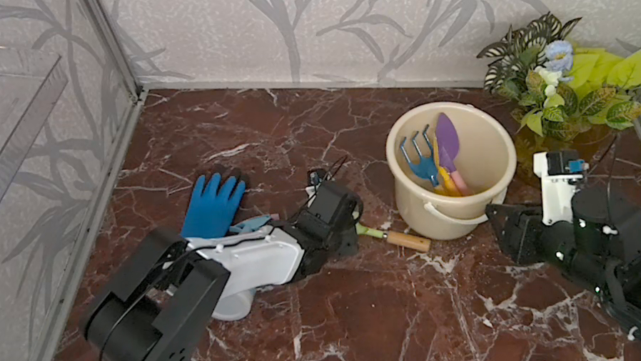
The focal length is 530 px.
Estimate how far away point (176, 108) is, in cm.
119.4
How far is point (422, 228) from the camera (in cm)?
97.4
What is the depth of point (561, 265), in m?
0.619
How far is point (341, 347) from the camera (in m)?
0.857
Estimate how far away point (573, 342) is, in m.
0.864
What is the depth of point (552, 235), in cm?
63.7
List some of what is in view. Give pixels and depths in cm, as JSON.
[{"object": "potted green plant", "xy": [565, 92], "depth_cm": 92.2}]
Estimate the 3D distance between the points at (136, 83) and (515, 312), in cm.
96.5
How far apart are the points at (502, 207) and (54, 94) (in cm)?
66.8
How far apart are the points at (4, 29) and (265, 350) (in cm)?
66.7
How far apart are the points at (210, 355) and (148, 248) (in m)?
0.424
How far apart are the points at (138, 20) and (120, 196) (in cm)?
37.6
